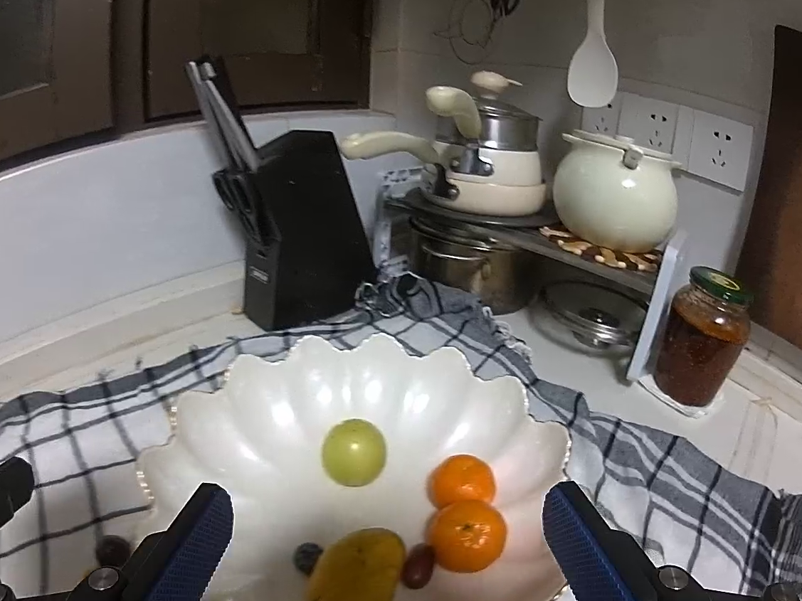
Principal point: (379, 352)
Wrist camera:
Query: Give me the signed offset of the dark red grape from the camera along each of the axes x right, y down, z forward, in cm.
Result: [1.9, 12.2, 24.4]
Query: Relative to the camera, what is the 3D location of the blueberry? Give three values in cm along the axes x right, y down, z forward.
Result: [-5.0, 12.1, 25.1]
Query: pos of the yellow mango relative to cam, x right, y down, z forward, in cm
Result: [-1.6, 11.9, 21.6]
